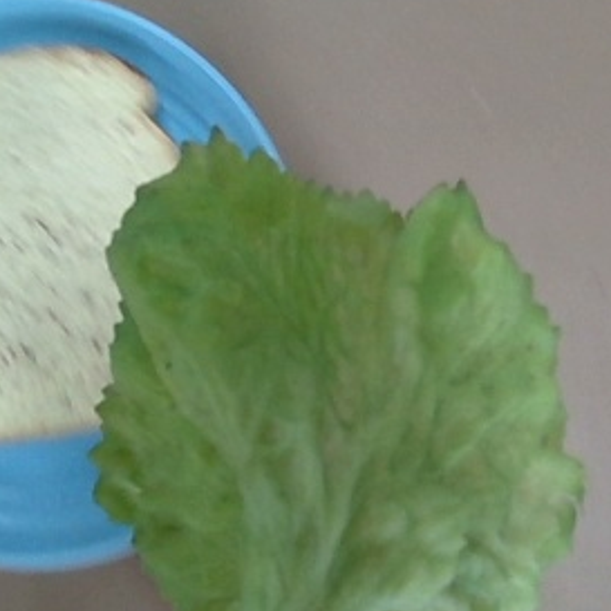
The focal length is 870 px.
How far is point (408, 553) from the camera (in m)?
0.144
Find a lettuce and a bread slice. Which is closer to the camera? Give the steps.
Lettuce: pixel (343, 480), depth ≈ 14.1 cm
Bread slice: pixel (34, 144), depth ≈ 29.0 cm
Depths: 14.1 < 29.0
Closer to the camera: lettuce
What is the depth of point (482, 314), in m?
0.156
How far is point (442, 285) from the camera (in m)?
0.155
